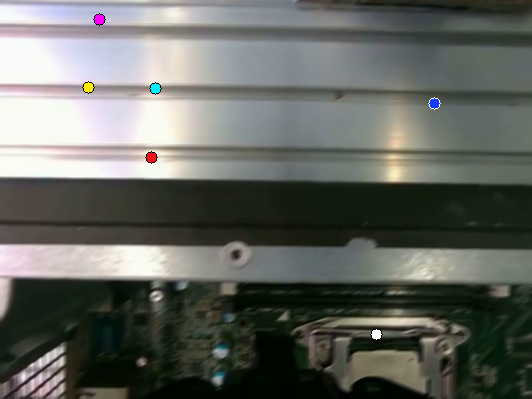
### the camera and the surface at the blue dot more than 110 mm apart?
yep

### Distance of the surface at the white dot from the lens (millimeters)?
about 215 mm

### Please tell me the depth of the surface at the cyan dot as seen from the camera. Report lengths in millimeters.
about 245 mm

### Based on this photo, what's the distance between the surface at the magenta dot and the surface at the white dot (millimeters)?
about 260 mm

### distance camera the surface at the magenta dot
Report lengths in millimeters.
about 241 mm

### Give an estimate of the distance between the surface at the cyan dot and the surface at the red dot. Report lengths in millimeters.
about 46 mm

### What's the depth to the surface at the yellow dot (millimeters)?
about 241 mm

